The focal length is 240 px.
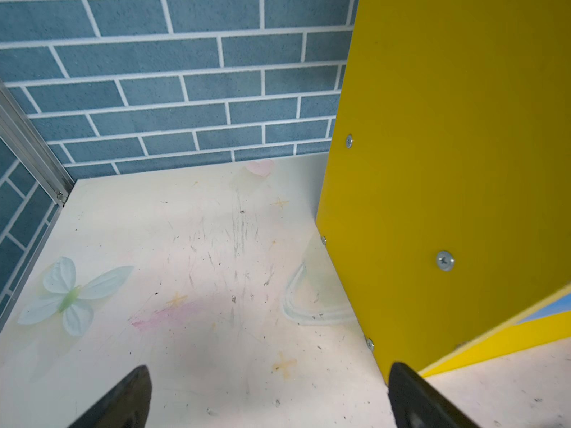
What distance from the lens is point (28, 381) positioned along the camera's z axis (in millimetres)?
203

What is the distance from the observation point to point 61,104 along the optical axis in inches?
13.98

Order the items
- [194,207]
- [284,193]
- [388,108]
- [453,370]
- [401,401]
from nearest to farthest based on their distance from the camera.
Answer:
[401,401]
[388,108]
[453,370]
[194,207]
[284,193]

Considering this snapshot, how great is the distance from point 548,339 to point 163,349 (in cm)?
38.9

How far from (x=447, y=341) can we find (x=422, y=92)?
0.136m

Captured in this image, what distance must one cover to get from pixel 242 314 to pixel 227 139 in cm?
30.9

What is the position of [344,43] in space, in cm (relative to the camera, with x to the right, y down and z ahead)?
(8.7, -24.0, 39.8)

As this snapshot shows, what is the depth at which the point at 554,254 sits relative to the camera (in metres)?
0.100

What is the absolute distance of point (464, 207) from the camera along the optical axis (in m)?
0.130

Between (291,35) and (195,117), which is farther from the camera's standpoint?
(195,117)

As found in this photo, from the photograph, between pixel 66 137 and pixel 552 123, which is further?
pixel 66 137

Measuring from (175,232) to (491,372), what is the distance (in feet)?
1.266

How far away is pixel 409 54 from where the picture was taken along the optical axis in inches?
6.19

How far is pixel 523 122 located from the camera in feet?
0.342

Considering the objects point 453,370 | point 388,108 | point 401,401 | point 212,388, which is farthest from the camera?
point 453,370

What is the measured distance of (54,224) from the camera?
0.334 metres

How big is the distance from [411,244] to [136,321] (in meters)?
0.276

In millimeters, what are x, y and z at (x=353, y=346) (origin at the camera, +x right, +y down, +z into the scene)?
(68, 126, 240)

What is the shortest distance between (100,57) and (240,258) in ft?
1.061

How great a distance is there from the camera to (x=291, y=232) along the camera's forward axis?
0.341 m

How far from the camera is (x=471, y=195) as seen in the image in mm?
126

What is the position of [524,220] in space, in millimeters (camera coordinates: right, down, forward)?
(98, 3, 108)

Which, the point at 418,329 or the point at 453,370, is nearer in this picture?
the point at 418,329
